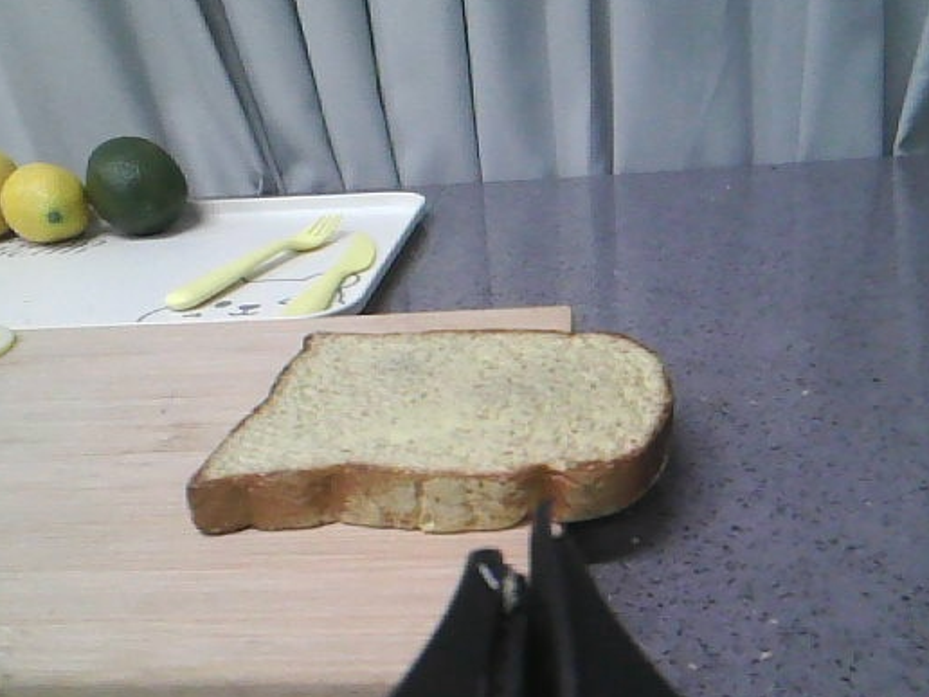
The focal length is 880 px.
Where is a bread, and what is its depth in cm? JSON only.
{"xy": [434, 431], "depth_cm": 27.5}
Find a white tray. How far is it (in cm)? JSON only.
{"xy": [103, 278], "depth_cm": 56.3}
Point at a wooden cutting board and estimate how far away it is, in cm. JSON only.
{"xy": [90, 611], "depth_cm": 23.7}
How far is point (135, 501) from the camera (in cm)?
28.6
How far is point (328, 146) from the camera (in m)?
0.760
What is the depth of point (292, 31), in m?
0.719
